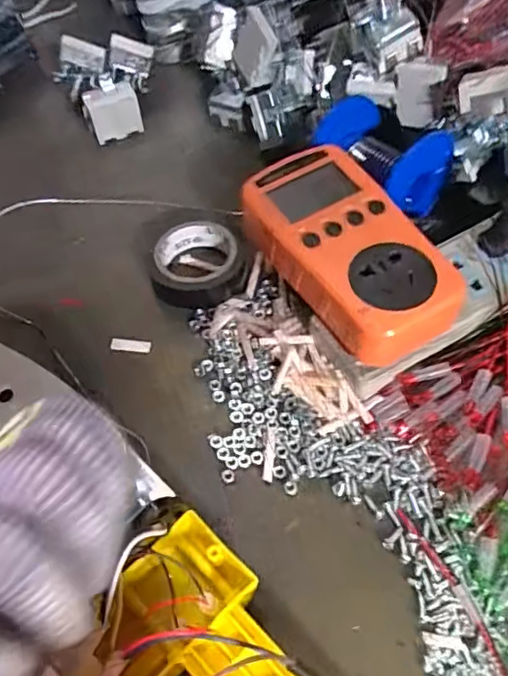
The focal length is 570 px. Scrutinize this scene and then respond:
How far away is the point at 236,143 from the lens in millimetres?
439

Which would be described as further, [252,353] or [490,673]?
[252,353]

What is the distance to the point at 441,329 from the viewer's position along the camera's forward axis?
285mm

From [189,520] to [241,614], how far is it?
5.0 centimetres

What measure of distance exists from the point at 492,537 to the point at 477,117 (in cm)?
24.3

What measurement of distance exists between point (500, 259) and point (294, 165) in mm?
129

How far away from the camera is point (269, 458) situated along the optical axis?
0.301 metres

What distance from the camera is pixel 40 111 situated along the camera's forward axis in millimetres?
470

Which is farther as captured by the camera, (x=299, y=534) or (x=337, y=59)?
(x=337, y=59)

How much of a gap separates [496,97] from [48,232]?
29.0 cm

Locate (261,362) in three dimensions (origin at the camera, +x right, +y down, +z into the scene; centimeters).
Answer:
(0.5, 1.5, 32.7)

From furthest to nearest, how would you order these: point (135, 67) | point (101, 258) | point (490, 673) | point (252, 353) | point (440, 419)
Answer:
point (135, 67) > point (101, 258) > point (252, 353) > point (440, 419) > point (490, 673)

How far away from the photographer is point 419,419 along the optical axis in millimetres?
293

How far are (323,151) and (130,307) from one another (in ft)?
0.481

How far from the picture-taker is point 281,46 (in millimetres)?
396

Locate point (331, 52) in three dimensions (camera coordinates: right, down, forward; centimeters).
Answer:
(5.5, -19.8, 41.7)

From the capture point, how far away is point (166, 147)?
452mm

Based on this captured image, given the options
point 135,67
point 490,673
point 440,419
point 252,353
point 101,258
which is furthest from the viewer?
point 135,67

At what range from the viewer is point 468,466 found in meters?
0.272

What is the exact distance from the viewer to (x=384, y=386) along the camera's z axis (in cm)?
30.5

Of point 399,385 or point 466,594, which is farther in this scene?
point 399,385

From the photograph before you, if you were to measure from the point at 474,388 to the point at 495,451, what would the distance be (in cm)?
3.3

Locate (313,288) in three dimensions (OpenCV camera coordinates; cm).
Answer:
(3.1, -2.5, 29.6)
